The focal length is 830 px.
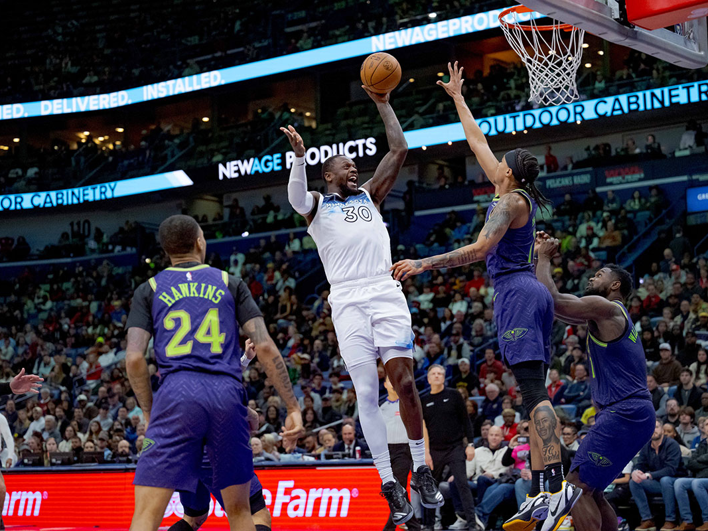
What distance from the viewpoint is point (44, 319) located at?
2797 centimetres

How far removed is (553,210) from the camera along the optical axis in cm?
2047

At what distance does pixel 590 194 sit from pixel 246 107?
1723cm

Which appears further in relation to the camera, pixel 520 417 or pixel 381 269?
pixel 520 417

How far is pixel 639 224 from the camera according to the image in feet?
66.1

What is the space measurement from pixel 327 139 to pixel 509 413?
14.3 metres

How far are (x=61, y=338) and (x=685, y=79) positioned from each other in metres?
19.6

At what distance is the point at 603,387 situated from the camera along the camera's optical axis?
273 inches

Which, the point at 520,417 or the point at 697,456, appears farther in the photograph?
the point at 520,417

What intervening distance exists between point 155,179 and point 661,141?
645 inches

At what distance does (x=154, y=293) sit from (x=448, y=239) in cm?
1799

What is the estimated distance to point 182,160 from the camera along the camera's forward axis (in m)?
28.4

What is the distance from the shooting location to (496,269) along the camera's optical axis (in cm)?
675

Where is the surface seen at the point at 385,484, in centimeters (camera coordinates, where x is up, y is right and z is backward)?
(-169, 24, -638)

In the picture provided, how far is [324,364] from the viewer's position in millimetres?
19061

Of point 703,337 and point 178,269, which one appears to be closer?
point 178,269

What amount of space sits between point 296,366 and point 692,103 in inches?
450

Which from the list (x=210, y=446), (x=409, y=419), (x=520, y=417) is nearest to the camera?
(x=210, y=446)

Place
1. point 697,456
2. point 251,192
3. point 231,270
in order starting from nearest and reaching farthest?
point 697,456, point 231,270, point 251,192

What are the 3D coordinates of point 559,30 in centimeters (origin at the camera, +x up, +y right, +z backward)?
(271, 237, -958)

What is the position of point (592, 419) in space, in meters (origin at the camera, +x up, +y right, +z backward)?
(-2.36, 3.67, -12.75)

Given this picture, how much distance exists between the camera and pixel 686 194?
68.4 feet

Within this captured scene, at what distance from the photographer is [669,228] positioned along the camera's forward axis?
65.4 ft
